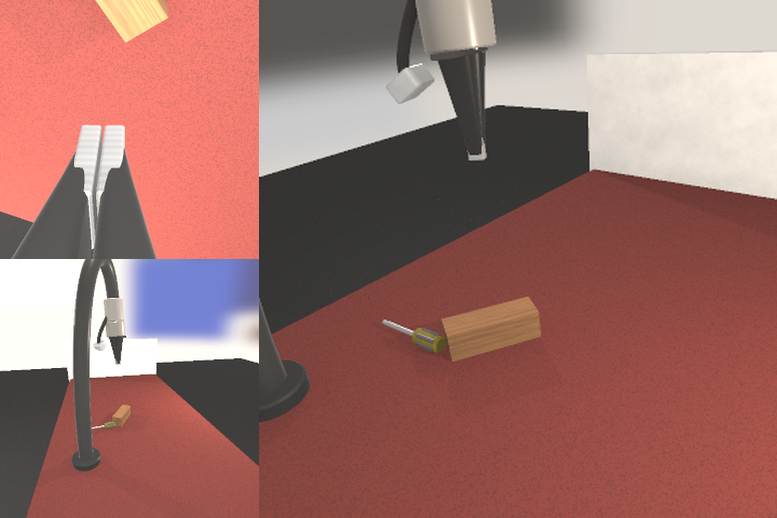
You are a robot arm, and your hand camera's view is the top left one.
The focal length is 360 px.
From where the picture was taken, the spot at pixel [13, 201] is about 482 mm away.
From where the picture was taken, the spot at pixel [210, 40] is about 329 mm away.
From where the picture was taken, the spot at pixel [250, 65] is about 342 mm away.
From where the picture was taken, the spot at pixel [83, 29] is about 329 mm away.
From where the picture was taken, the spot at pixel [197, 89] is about 362 mm away.
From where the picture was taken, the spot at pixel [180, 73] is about 352 mm away.
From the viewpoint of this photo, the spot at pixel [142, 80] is 360 mm away.
